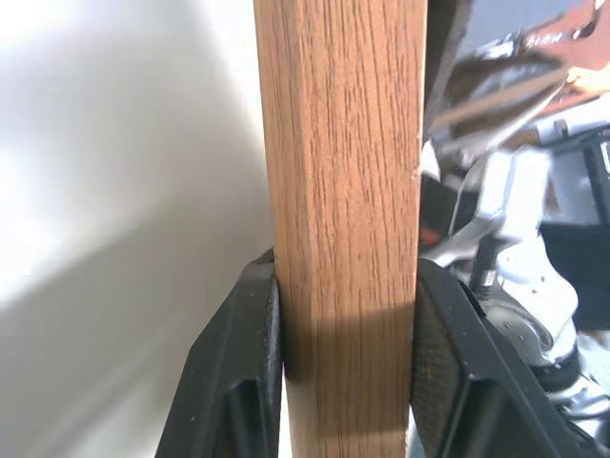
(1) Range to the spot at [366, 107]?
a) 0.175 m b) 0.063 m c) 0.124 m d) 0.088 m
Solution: b)
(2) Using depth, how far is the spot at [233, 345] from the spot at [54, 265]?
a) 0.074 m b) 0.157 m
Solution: a)
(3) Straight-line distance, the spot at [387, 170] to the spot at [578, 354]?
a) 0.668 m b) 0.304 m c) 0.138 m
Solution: b)
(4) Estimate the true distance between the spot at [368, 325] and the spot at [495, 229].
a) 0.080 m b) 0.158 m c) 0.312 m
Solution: b)
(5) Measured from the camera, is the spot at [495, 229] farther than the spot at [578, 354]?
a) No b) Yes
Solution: a)
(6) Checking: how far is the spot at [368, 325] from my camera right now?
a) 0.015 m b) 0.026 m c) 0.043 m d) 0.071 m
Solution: d)
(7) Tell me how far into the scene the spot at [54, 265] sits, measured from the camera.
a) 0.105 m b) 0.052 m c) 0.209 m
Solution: a)
